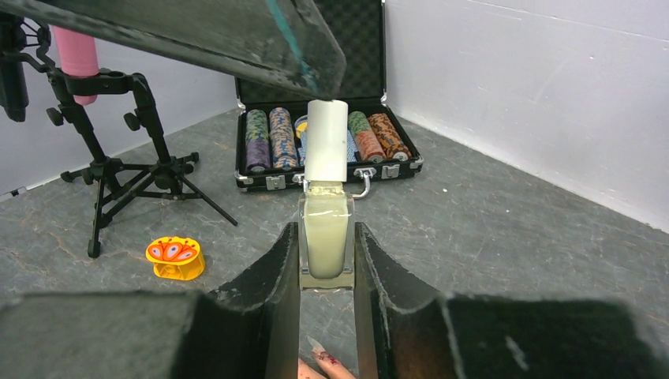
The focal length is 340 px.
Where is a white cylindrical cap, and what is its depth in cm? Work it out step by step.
Location: (328, 112)
Opposite edges: (308, 140), (346, 141)
Span in pixels = sqrt((346 - 308)^2 + (141 - 140)^2) = 38 px
Actual span ≈ 1.4 cm
Depth = focal length * actual span / span in pixels = 340 * 1.4 / 38 = 12.5 cm
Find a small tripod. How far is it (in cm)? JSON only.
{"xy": [110, 83], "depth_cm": 36.6}
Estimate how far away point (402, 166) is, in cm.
54.3
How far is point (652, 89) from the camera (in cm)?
46.4
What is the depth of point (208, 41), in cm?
8.1
